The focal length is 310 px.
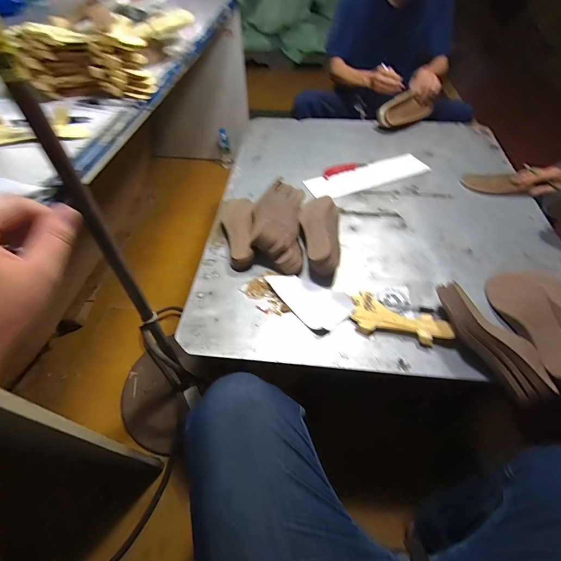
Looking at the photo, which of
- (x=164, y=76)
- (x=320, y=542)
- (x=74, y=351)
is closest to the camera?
(x=320, y=542)

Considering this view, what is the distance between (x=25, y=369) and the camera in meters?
1.022

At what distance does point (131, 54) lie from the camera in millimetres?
579

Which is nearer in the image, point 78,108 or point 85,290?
point 78,108

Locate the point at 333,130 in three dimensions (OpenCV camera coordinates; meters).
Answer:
(0.211, -0.597, 1.217)

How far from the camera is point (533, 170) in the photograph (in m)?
0.942

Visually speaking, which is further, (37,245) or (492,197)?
(492,197)

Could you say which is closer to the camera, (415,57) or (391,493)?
(391,493)

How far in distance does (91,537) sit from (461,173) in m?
1.420

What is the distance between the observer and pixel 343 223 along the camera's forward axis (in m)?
0.825

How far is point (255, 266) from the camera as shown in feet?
2.390

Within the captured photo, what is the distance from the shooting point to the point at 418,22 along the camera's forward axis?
1127mm

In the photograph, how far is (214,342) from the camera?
1.994 ft

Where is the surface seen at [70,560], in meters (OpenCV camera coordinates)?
(-0.459, 0.611, 0.667)

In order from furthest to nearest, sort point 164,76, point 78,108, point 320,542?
point 164,76
point 78,108
point 320,542

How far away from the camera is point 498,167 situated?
102.3 cm

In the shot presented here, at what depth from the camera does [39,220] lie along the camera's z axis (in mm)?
263

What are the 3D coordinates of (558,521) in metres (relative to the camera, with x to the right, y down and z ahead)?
(0.363, 0.315, 0.399)

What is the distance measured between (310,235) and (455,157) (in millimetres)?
691

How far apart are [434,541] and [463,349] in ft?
1.352

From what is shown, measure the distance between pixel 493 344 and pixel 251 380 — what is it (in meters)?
0.425

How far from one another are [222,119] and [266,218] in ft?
4.069

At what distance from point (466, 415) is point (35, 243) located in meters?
0.920
